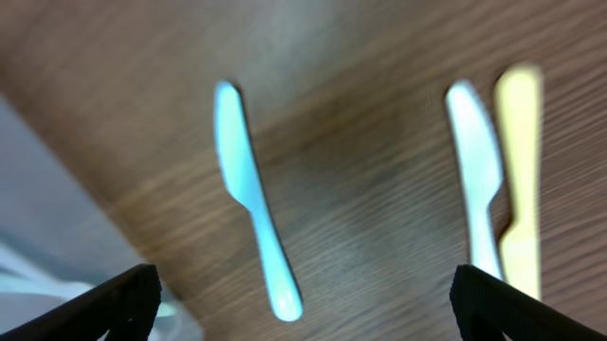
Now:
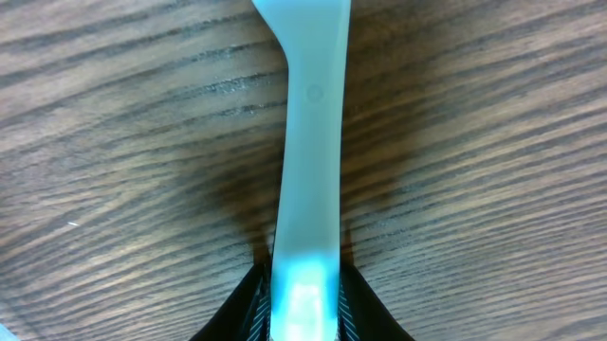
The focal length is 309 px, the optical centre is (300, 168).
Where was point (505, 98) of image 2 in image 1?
[361, 191]
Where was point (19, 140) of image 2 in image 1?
[193, 236]
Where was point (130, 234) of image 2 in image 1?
[234, 266]
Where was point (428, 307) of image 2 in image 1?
[368, 280]
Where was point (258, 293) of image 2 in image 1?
on the gripper
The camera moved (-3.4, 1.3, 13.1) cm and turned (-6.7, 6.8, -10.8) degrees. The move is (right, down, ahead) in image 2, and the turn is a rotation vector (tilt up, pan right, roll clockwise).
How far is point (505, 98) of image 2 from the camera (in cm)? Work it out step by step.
Same point in image 1: (361, 191)
Lens distortion: small
With the camera's turn undone = (361, 191) rotated by (6.7, -6.8, 10.8) degrees = (322, 162)
Shift in x = 322 - 505 = -183 px
Pixels from centre = 322 - 300 = 22 px
Depth = (focal length * move right - pixels from centre * move ahead) / shift = (309 * (-3.4) - 22 * 13.1) / (-183) = (-1050.6 - 288.2) / (-183) = -1338.8 / (-183) = 7.3 cm
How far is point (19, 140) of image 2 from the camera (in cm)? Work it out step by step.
Same point in image 1: (193, 236)
Lens distortion: small
With the camera's turn undone = (193, 236) rotated by (6.7, -6.8, 10.8) degrees = (144, 176)
Shift in x = 144 - 19 = 125 px
Pixels from centre = 144 - 300 = -156 px
Depth = (focal length * move right - pixels from centre * move ahead) / shift = (309 * (-3.4) - (-156) * 13.1) / 125 = (-1050.6 - (-2043.6)) / 125 = 993 / 125 = 7.9 cm
